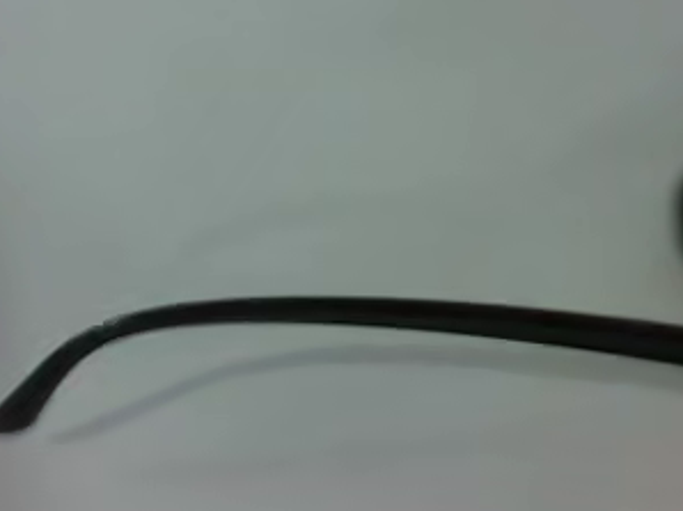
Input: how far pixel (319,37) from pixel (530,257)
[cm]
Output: 6.6 cm
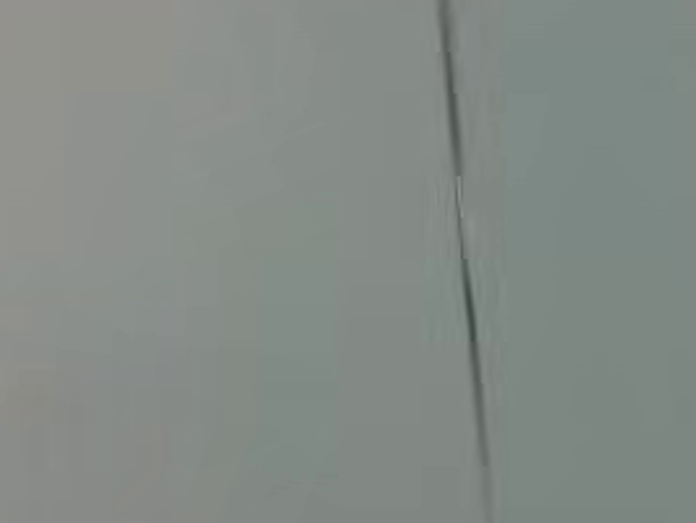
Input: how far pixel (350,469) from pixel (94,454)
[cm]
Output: 13.3 cm
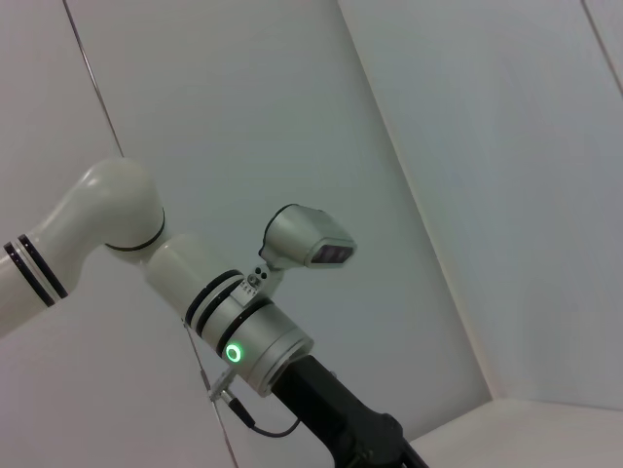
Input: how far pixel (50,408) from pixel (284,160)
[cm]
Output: 44.1 cm
